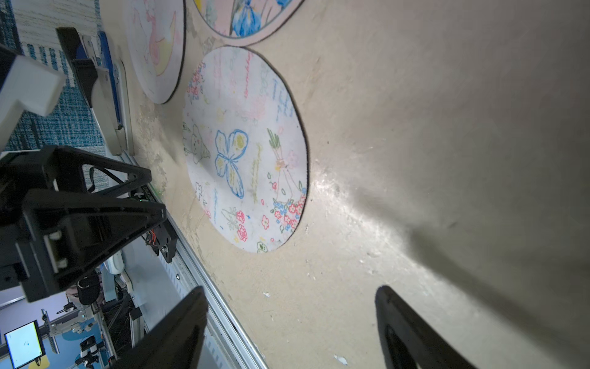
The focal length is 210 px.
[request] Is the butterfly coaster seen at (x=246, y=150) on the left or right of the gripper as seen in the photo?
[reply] left
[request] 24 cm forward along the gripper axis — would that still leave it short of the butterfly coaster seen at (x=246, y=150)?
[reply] nope
